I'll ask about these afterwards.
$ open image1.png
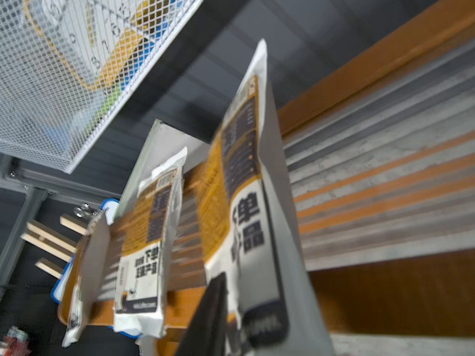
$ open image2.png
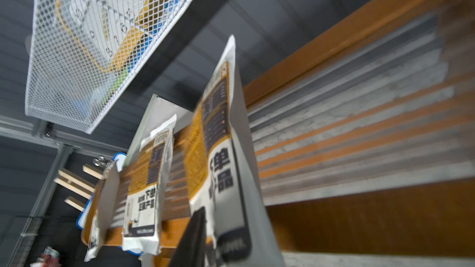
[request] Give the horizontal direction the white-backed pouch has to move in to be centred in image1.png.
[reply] Right
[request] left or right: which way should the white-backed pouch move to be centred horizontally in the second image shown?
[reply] Right
